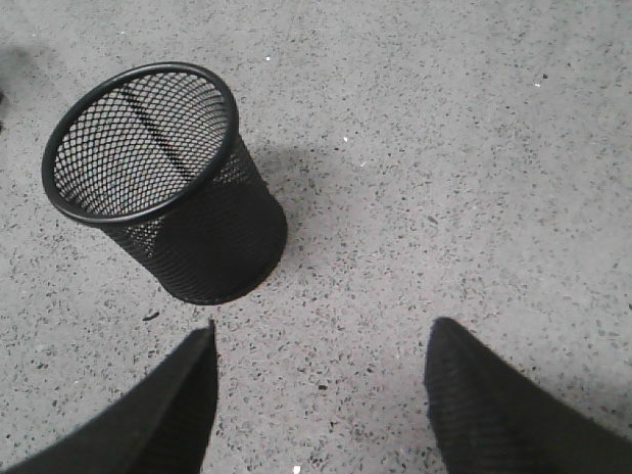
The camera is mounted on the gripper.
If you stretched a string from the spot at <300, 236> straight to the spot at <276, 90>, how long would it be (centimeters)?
Straight line: 12.5 cm.
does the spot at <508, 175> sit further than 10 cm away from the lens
Yes
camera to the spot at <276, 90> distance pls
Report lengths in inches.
Estimated at 14.0 in.
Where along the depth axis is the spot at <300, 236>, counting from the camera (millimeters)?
289 mm, roughly.
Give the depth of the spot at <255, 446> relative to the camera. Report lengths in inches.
It's roughly 9.3 in from the lens.
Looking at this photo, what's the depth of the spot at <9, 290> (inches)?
It's about 12.4 in away.
